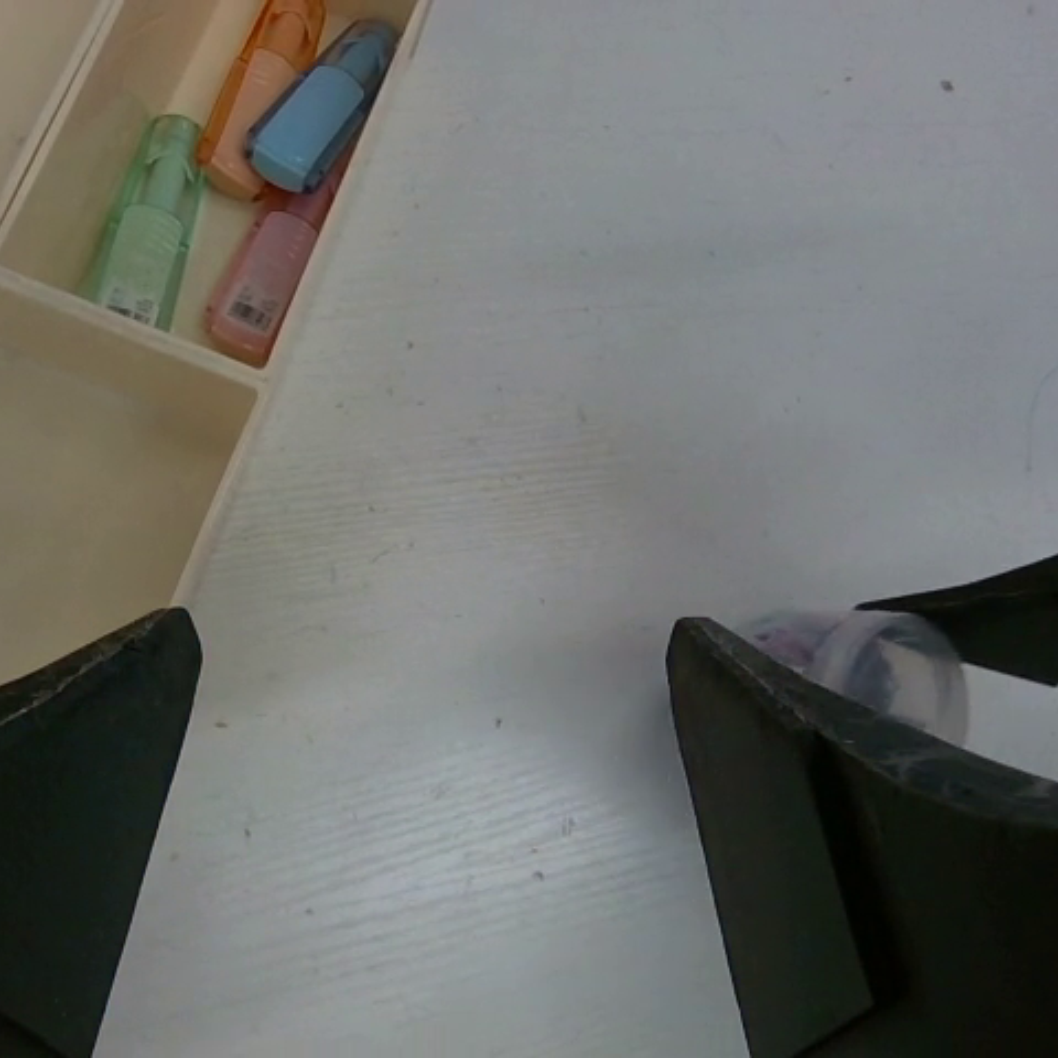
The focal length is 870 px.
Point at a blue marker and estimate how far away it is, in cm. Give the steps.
Pixel: (296, 142)
Edges: (296, 81), (359, 125)
Apparent size = √((359 − 296)² + (125 − 81)²) = 77 px
Real size ≈ 2.4 cm
Depth = focal length × real size / apparent size = 870 × 2.4 / 77 = 27.1 cm
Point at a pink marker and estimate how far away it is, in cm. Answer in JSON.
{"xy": [247, 307], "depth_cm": 27.9}
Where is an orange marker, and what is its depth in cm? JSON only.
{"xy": [283, 45], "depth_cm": 29.3}
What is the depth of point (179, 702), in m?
0.145
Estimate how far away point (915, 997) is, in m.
0.071
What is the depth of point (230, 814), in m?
0.278
